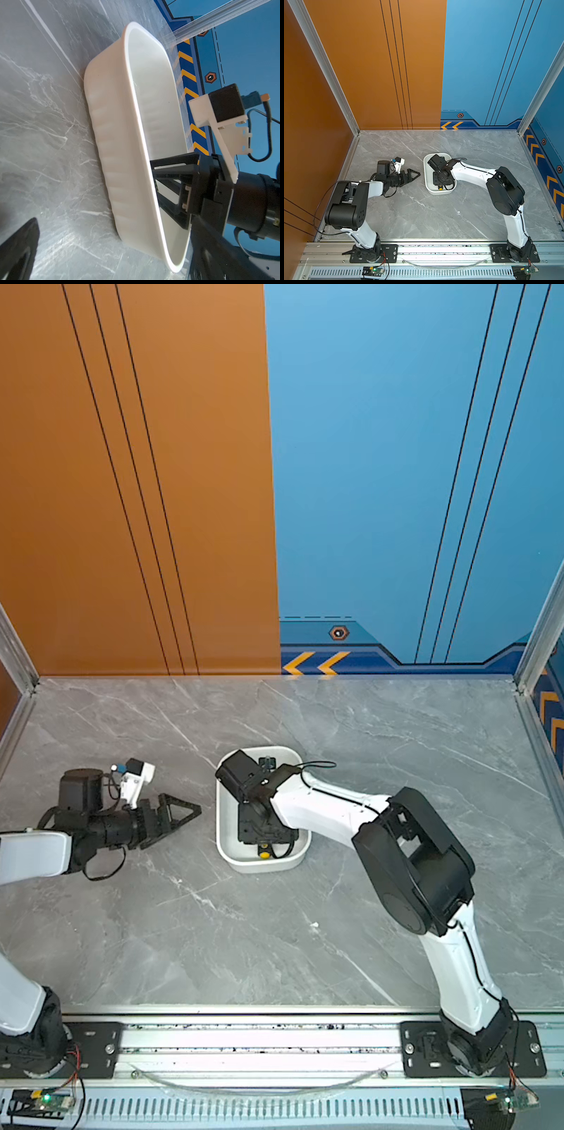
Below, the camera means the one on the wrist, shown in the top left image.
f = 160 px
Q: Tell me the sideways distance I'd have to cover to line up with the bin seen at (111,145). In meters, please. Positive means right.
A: -0.004
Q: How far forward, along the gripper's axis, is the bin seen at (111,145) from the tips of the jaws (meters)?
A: 0.077
